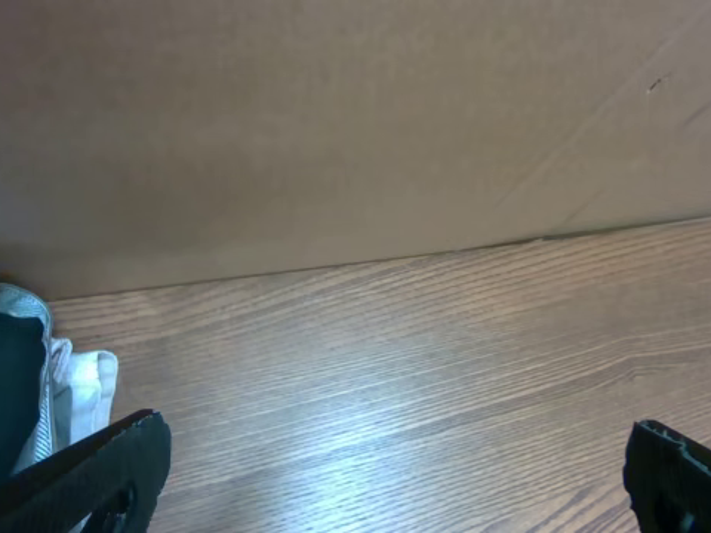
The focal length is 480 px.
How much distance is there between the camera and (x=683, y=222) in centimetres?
62.2

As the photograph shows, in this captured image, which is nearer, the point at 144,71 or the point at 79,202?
the point at 144,71

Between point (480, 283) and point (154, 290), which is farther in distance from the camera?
point (480, 283)

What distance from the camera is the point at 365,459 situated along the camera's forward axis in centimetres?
40.0

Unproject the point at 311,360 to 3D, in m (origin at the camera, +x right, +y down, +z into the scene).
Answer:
(-0.037, 0.083, 0.430)

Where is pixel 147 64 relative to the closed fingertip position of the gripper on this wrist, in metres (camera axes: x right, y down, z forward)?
(-0.095, -0.119, 0.114)

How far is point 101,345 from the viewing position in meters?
0.399

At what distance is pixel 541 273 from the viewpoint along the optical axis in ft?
1.732

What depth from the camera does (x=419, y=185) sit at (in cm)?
36.0

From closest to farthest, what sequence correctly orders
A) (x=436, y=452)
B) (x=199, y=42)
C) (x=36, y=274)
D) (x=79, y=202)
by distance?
(x=199, y=42), (x=79, y=202), (x=36, y=274), (x=436, y=452)

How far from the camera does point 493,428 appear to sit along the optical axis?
17.14 inches

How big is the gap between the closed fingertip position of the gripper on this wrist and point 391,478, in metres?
0.335

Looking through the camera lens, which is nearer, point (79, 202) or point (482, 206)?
point (79, 202)

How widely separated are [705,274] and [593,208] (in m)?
0.230

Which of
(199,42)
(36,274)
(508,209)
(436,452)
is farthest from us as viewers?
(508,209)

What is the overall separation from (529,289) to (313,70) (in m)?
0.373

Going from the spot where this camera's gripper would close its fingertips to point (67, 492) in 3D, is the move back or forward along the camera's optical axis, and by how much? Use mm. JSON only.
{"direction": "back", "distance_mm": 24}

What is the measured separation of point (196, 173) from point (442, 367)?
0.283 meters

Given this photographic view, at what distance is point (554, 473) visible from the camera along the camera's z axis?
42.8 cm

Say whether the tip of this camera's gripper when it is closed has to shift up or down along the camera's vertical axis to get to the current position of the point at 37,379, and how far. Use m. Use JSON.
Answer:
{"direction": "down", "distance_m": 0.034}

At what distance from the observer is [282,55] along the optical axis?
8.63 inches

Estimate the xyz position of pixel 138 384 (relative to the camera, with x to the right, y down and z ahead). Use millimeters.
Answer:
(-169, 92, 392)

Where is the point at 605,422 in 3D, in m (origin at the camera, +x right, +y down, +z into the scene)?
(0.252, 0.158, 0.461)

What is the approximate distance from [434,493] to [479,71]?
33.0 cm

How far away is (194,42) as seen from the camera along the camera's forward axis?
204mm

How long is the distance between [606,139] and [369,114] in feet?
0.708

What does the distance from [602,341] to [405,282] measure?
231mm
